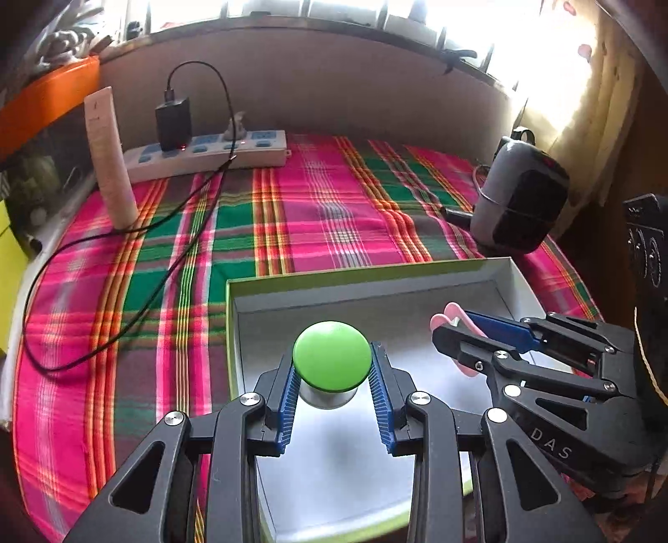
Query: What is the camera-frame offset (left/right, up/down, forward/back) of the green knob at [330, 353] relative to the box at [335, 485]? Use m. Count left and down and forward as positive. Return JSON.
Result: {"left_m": 0.002, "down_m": -0.082, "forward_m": -0.006}
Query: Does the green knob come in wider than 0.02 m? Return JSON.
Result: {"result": true}
